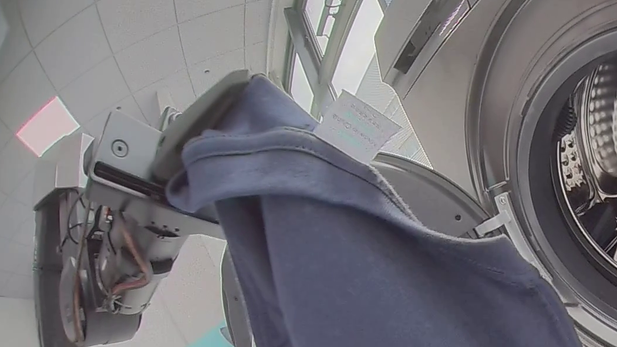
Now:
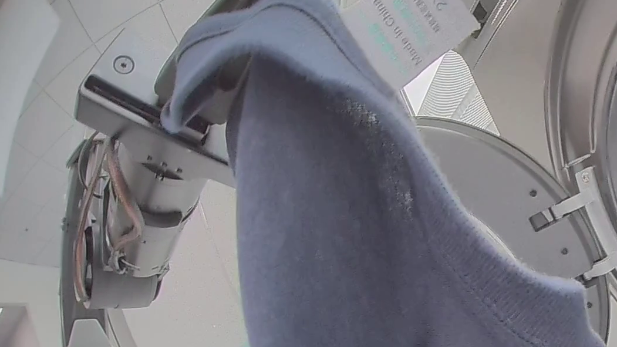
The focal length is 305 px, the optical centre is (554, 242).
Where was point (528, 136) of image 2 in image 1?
[453, 165]
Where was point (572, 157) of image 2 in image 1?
[491, 182]
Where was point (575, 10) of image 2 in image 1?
[489, 61]
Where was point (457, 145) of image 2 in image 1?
[391, 178]
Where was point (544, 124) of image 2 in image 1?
[467, 155]
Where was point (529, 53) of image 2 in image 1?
[452, 93]
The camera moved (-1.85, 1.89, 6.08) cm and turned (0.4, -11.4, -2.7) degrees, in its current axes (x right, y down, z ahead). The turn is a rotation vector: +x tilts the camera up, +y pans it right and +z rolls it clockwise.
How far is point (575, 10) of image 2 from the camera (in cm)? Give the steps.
In image 1: (489, 61)
Lens distortion: too large to triangulate
Depth ~ 22.4 cm
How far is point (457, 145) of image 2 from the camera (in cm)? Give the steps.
In image 1: (391, 178)
Lens distortion: too large to triangulate
Depth ~ 29.0 cm
